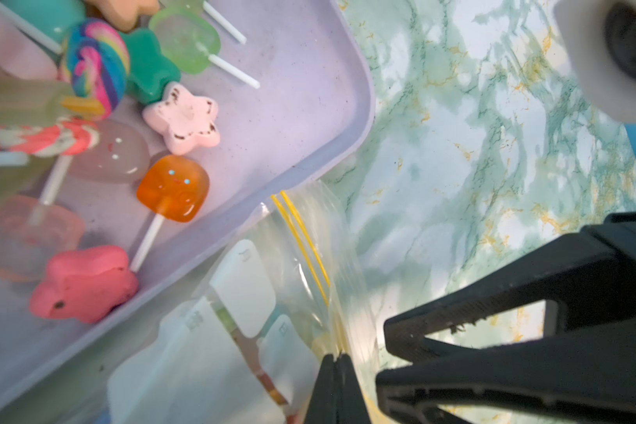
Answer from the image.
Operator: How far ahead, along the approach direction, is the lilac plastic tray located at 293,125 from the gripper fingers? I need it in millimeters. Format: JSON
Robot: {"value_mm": 69}
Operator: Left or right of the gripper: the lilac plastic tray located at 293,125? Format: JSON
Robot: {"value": "left"}
